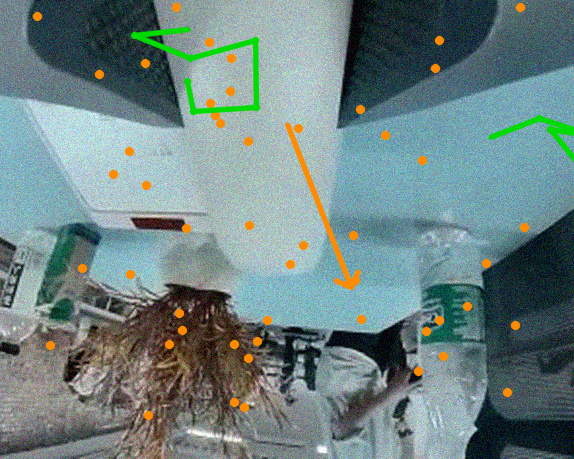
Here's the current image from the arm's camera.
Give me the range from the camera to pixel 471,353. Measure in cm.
About 22.5 cm.

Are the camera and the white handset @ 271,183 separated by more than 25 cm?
Nope.

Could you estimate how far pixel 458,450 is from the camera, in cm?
About 19.8 cm.

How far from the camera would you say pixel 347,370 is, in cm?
About 109.4 cm.

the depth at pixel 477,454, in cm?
About 30.5 cm.

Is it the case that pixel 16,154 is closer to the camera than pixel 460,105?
Nope.

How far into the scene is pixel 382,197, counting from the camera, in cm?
About 24.5 cm.

